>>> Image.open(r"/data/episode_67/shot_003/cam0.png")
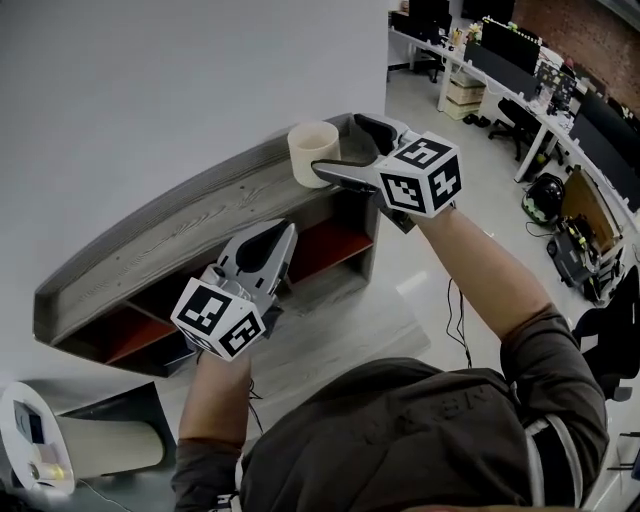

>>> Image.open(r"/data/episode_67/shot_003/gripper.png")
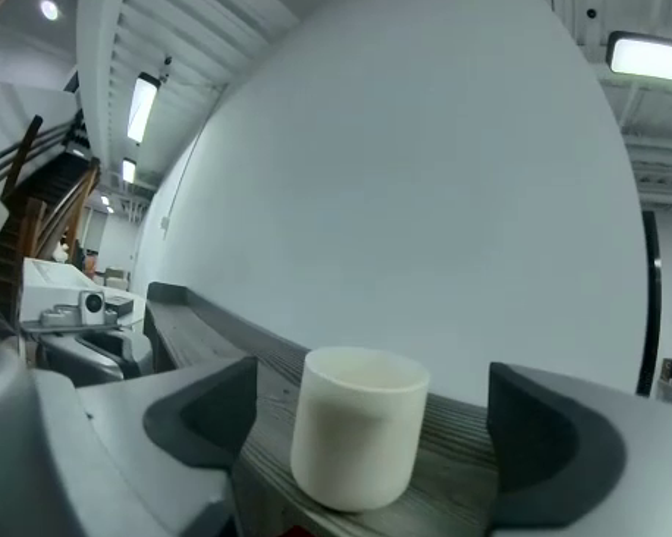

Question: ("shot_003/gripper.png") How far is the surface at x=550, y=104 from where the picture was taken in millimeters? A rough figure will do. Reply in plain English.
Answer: Along the camera's viewing axis, the surface at x=550, y=104 is 148 mm out.

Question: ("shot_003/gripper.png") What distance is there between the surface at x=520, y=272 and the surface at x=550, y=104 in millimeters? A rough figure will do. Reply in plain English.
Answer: Measured in 3D, the distance from the surface at x=520, y=272 to the surface at x=550, y=104 is 215 mm.

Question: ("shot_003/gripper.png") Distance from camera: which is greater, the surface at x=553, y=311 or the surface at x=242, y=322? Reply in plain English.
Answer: As for the surface at x=553, y=311 and the surface at x=242, y=322, the farther away is the surface at x=242, y=322.

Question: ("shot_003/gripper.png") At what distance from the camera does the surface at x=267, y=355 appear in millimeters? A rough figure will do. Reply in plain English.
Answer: The estimated depth of the surface at x=267, y=355 from the camera is 357 mm.

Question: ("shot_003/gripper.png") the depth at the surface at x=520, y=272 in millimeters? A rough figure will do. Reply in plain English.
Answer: The distance between the lens and the surface at x=520, y=272 is 168 mm.

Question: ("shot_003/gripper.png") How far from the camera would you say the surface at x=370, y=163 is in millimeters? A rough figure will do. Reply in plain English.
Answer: The distance from the camera to the surface at x=370, y=163 is 309 mm.

